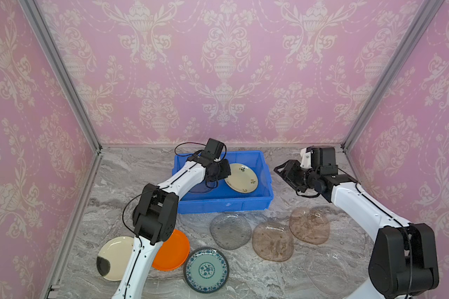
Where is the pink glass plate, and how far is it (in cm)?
(307, 225), 97.6 cm
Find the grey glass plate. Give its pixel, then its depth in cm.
(230, 231), 96.1 cm
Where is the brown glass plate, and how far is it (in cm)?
(273, 241), 93.6 cm
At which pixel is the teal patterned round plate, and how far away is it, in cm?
(206, 270), 86.6 cm
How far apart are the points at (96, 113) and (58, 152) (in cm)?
25.7
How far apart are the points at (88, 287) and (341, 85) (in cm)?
117.3
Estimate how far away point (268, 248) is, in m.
0.917
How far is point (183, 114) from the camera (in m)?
1.133
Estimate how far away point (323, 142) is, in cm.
127.2
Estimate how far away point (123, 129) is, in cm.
120.6
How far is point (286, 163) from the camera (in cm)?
85.8
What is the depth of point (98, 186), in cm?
109.4
